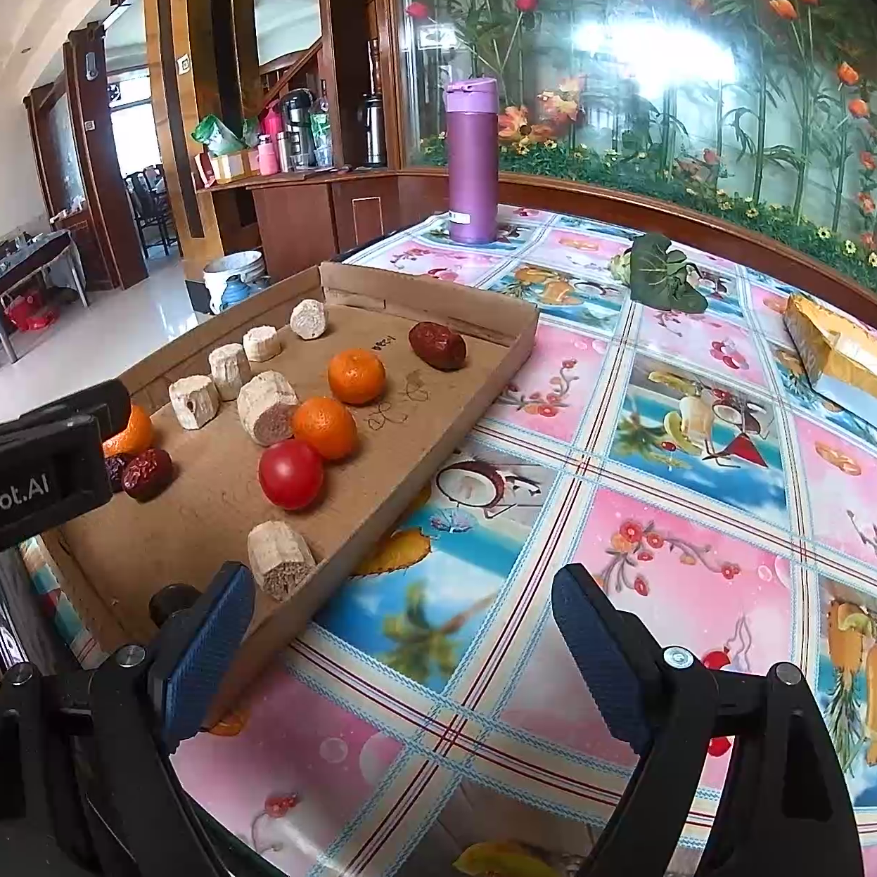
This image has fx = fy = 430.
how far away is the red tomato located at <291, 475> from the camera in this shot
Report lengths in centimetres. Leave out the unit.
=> 18.1
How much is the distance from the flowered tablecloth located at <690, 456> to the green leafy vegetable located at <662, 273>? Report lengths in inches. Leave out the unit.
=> 9.6
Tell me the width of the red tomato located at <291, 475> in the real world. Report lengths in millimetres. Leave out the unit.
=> 30
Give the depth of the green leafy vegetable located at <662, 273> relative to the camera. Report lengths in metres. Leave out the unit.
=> 0.348
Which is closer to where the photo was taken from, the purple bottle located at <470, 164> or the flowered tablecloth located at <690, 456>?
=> flowered tablecloth
